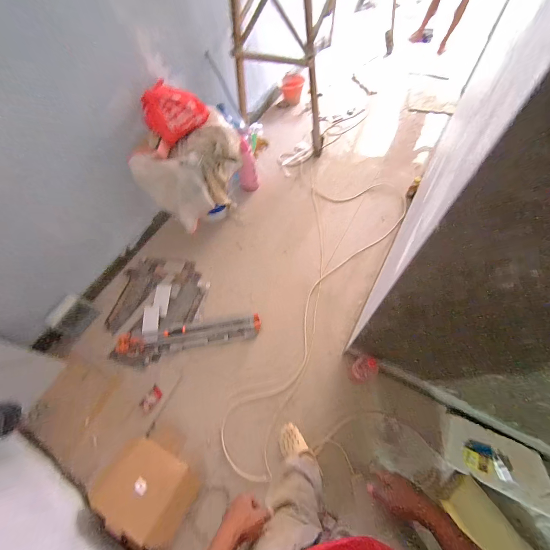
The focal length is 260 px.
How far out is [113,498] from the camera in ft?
3.282

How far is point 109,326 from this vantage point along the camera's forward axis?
1538mm

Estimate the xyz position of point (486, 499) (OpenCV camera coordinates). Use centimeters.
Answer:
(81.0, 85.8, 98.1)

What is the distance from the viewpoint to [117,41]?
4.252ft

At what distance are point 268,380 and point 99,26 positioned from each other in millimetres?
1931

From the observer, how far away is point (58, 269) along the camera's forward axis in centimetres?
143.4

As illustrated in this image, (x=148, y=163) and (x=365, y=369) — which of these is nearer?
(x=365, y=369)

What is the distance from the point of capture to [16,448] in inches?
39.95

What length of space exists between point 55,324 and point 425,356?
1892mm

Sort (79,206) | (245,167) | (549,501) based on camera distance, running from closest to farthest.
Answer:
(549,501)
(79,206)
(245,167)

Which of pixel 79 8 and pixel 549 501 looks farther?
pixel 79 8

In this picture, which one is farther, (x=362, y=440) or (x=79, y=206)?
(x=79, y=206)

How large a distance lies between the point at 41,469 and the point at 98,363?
1.579ft

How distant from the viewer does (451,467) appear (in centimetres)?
107.0

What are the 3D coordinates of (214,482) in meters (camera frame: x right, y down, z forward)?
(-0.269, 0.932, 1.149)

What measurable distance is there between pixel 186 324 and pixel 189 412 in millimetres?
473

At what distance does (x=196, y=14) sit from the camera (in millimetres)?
1520

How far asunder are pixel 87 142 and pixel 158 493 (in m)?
1.738

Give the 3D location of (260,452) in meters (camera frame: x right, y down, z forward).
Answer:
(-0.070, 0.837, 1.212)

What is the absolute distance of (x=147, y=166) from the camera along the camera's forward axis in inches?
53.66

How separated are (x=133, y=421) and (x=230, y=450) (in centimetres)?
51.3

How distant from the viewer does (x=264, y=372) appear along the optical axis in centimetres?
139.2

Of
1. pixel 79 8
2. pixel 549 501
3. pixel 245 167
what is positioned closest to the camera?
pixel 549 501
